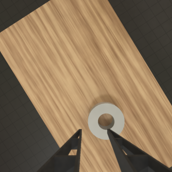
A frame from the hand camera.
If I'm looking through this camera, how far away is the point at <75, 85>?
24.4cm
Tell me how far it is between the point at <1, 119> and the point at <93, 29>.
27.1cm
From this vantage point, how far off is the point at <101, 82>?
24.2cm
Along the viewing direction, how far away is the point at <1, 119>?
25.2cm
How far away from the viewer does the point at <93, 29> sit?
24.0cm
camera to the point at <96, 52> distance pls
24.1cm
What's the 3D distance the point at <101, 164> to the point at <52, 8>?
34.2cm
Report the point-to-point distance between the point at <101, 82> and the point at <96, 52>.
6.3cm
